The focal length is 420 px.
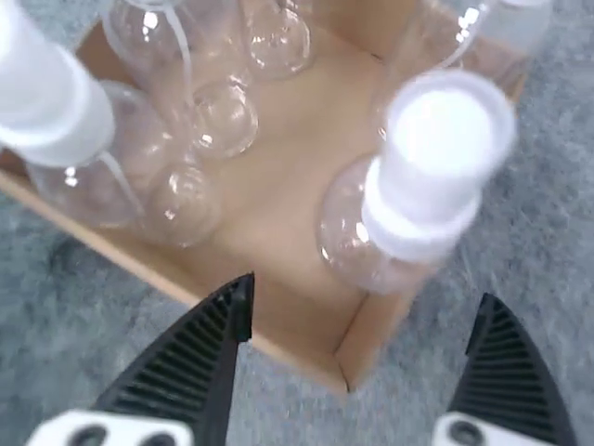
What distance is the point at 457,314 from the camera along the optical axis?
8.02 inches

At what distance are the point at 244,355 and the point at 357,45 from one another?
17.6 cm

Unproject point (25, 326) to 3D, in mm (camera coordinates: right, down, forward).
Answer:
(-132, 49, 198)

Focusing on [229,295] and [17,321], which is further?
[17,321]

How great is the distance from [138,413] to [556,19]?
0.283 meters

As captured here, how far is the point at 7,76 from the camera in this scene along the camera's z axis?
0.068 m

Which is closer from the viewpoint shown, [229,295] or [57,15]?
[229,295]

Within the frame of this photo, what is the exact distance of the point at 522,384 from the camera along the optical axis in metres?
0.088

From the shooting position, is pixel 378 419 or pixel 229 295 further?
pixel 378 419

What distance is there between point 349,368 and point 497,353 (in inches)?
3.12

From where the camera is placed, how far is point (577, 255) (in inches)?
8.32

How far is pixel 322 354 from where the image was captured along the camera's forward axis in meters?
0.188

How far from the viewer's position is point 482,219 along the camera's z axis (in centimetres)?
21.4

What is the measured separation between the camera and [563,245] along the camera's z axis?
0.696 feet

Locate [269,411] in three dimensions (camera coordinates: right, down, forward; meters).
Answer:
(-0.017, 0.086, 0.194)

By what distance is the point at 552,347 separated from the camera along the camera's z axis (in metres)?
0.202

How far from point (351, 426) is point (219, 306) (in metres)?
0.115

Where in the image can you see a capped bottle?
[408,203]
